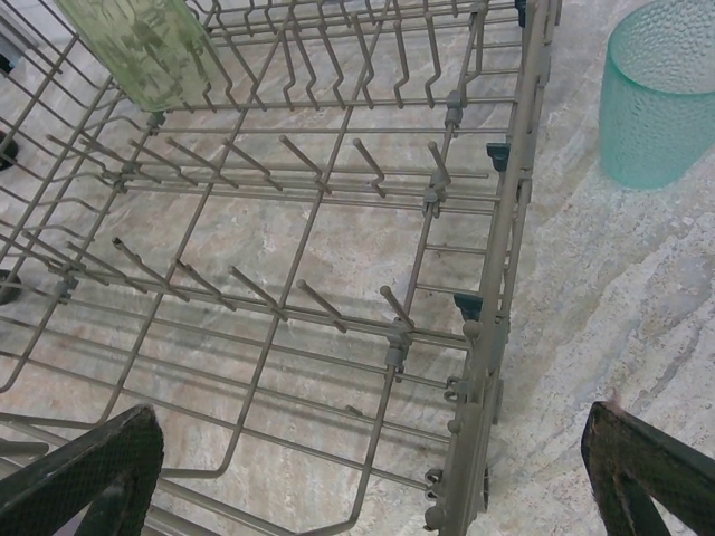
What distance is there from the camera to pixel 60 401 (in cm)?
36.7

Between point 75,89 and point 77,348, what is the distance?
0.405 metres

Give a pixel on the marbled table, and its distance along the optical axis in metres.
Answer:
(626, 313), 0.269 metres

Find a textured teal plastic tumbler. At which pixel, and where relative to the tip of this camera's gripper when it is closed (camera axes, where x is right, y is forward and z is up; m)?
[666,94], offset (0.150, 0.120, 0.122)

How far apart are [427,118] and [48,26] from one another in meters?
0.688

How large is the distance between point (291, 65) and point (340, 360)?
334 mm

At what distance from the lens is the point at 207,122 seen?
18.56 inches

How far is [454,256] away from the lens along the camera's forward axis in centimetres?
32.0

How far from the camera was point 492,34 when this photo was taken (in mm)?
404

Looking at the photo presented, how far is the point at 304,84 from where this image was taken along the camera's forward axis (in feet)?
1.485

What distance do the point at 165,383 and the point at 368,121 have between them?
285mm

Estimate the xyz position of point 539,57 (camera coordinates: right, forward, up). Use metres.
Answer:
(0.070, 0.171, 0.083)

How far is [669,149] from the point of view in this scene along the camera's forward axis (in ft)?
0.823

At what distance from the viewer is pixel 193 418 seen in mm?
324

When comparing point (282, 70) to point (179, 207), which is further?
point (282, 70)

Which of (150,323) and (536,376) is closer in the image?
(536,376)

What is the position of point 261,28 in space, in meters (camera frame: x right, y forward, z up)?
(-0.117, 0.510, 0.282)

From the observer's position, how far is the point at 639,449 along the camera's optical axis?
74 mm

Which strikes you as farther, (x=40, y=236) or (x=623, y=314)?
(x=40, y=236)
